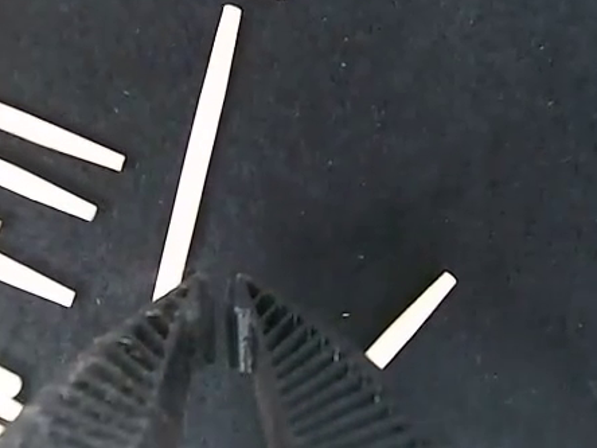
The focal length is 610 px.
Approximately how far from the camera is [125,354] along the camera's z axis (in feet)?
0.341

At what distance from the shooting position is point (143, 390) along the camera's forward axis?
97 millimetres

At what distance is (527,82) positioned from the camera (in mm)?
169

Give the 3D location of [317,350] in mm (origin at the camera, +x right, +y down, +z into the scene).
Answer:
(3, 22, 109)

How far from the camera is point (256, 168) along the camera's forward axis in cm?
16.1

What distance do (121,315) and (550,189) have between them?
0.121 meters

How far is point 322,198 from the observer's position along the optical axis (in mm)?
164

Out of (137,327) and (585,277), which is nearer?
(137,327)

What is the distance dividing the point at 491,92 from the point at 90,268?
117 mm

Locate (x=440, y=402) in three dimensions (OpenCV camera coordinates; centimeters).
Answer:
(3.9, 4.9, 17.1)

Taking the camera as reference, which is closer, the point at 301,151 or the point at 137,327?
the point at 137,327

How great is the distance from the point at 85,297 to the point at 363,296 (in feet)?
0.244

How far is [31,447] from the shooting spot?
0.085 m

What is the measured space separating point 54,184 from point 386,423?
0.351 ft

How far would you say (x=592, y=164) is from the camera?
17.2 cm

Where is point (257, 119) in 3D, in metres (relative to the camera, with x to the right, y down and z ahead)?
(-0.011, -0.028, 0.160)

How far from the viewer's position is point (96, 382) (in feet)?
0.320

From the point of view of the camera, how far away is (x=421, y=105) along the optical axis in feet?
0.544

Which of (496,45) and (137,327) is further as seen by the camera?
(496,45)

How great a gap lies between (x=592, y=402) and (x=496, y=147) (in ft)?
0.248

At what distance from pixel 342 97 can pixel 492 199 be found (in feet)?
0.162
